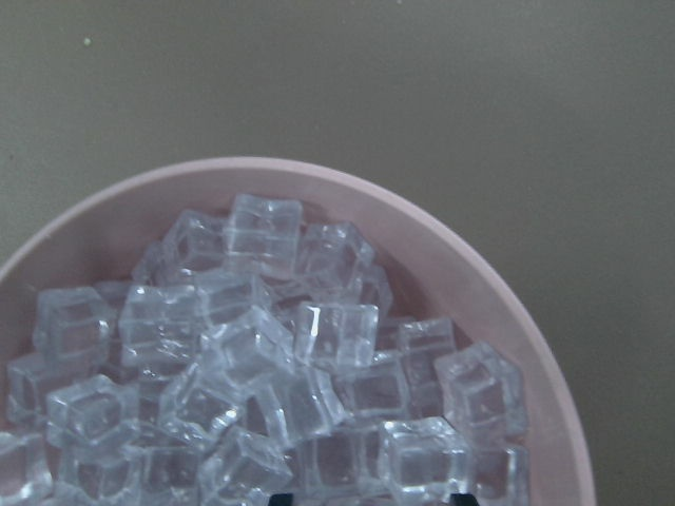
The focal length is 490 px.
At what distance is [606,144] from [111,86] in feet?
0.85

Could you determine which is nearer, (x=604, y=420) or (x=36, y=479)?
(x=36, y=479)

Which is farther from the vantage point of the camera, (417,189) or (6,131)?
(6,131)

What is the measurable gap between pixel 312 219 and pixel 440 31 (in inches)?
5.65

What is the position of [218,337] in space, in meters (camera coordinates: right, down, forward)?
(-0.040, 0.027, 0.163)

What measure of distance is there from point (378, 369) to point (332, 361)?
1.6 cm

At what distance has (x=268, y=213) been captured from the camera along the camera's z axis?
0.16m

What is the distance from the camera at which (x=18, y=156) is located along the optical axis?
27.6 centimetres

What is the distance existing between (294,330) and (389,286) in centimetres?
4.0

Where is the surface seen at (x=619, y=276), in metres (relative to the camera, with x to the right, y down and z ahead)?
(0.126, 0.009, 0.219)

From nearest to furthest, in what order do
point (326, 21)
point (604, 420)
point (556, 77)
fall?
point (604, 420) < point (556, 77) < point (326, 21)

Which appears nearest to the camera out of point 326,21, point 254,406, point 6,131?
point 254,406

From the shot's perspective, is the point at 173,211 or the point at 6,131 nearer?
the point at 173,211

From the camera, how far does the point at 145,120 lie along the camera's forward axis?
26.7cm

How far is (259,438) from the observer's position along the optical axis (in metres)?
0.16

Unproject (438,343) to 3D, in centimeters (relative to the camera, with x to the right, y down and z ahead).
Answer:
(3.5, 3.0, 17.1)

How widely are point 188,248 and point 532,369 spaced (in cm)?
11.7

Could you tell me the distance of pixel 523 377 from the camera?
15.0 centimetres

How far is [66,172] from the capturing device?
0.886 ft

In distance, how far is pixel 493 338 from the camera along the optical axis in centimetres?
15.5

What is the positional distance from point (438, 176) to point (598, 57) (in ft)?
0.31

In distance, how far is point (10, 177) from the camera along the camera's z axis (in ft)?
0.90

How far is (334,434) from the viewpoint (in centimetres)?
16.0
